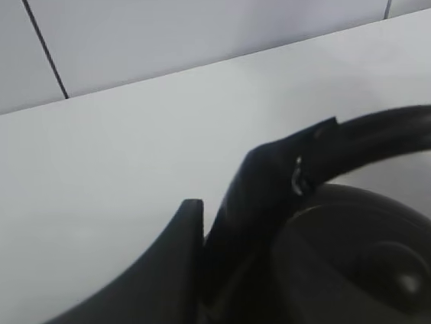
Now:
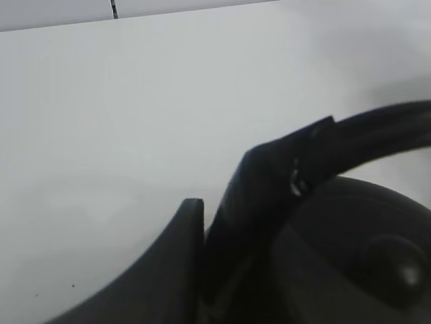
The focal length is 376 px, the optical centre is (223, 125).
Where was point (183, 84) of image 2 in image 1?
[135, 168]
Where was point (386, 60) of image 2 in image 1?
[345, 115]
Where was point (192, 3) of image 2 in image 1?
[145, 72]
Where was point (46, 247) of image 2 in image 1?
out of view
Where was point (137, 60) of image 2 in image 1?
[88, 144]
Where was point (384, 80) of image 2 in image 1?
hidden
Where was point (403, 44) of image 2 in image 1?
[361, 94]
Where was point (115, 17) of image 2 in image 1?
[66, 97]
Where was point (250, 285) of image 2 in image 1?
on the gripper
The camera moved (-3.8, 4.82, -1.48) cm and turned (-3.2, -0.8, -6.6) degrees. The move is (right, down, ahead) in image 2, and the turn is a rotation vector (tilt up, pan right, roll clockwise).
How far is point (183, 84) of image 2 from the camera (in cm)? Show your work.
Match in image 1: (135, 168)
Lens distortion: small
Without the rotation = (135, 168) rotated by (3.2, 0.8, 6.6) degrees = (138, 137)
Disparity in y = 137 - 84 = 53 px
Pixels from centre = 137 - 125 = 12 px
Depth = (focal length * move down - pixels from centre * move ahead) / disparity = (376 * 4.82 - 12 * (-1.48)) / 53 = (1812.32 - (-17.76)) / 53 = 1830.08 / 53 = 34.5 cm
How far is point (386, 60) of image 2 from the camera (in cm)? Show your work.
Match in image 1: (345, 115)
Lens distortion: small
Without the rotation = (345, 115) rotated by (3.2, 0.8, 6.6) degrees = (353, 108)
Disparity in y = 108 - 60 = 48 px
Pixels from centre = 108 - 125 = -17 px
Depth = (focal length * move down - pixels from centre * move ahead) / disparity = (376 * 4.82 - (-17) * (-1.48)) / 48 = (1812.32 - 25.16) / 48 = 1787.16 / 48 = 37.2 cm
